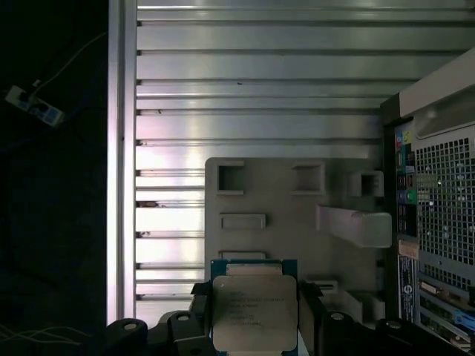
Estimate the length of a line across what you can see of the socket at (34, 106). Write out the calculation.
Real size ≈ 23.7 cm
Opposite edges: (9, 92), (61, 121)
Size in the image = √((61 - 9)² + (121 - 92)²) = 60 px
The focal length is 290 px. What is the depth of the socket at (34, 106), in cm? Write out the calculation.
Depth = focal length · real size / size in the image = 290 · 23.7 / 60 = 114.5 cm
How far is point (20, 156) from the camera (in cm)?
117.0
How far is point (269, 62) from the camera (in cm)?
38.5
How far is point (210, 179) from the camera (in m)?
0.37
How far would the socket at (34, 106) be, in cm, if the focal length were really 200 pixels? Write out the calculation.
Depth = focal length · real size / size in the image = 200 · 23.7 / 60 = 79.0 cm
